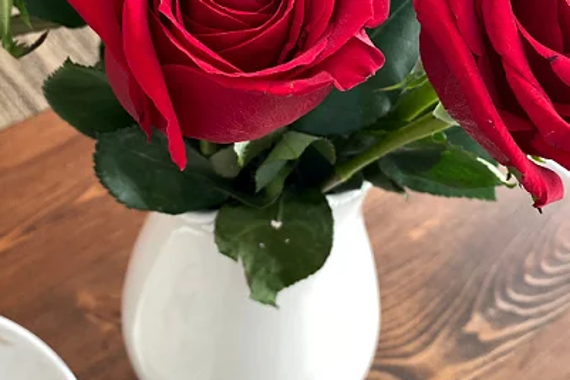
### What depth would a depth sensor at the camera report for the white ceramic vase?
600mm

